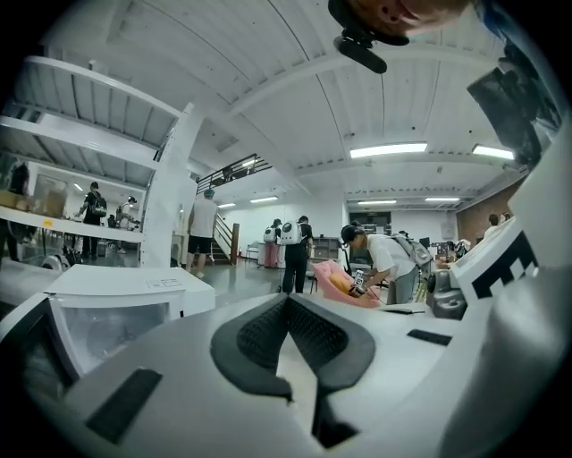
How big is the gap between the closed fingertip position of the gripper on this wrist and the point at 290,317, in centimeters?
2.2

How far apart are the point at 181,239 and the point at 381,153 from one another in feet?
13.260

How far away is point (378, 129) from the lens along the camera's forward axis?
1.548 m

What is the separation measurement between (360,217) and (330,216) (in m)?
1.799

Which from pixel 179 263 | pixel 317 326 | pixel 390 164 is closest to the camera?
pixel 317 326

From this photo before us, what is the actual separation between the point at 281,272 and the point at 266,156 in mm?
2664

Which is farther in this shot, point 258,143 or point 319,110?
point 258,143

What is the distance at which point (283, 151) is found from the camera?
244.2 centimetres

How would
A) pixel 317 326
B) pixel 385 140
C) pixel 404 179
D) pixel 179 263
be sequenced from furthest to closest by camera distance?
pixel 404 179 > pixel 179 263 > pixel 385 140 > pixel 317 326

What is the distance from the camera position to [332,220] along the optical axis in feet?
12.143

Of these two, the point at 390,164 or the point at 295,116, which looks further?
the point at 390,164

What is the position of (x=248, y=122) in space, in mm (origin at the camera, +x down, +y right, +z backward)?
(-1613, -564, -1708)

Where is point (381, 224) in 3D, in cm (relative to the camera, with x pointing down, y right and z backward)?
(-17.3, 349.4, -435.7)

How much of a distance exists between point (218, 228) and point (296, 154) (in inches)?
131.61

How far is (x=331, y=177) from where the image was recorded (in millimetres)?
3294

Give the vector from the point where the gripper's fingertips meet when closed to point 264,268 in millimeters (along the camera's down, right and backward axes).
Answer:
(1076, -598, -3575)

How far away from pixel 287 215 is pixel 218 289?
3013mm

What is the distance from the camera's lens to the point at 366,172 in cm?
282.1

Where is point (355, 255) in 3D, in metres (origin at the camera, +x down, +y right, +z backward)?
(1.096, 2.849, -5.139)

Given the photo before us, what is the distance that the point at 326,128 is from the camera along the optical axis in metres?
1.772

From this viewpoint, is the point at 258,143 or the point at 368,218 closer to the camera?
the point at 258,143

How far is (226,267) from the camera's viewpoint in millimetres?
3305

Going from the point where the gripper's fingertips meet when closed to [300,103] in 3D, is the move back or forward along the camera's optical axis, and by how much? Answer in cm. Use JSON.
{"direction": "forward", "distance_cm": 126.9}

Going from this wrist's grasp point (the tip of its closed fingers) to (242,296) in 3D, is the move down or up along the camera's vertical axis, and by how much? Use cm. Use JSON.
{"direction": "down", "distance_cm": 95.8}

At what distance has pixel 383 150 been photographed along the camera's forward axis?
152.6 centimetres

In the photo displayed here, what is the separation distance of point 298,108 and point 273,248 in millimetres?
3217

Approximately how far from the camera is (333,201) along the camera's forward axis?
3764 millimetres
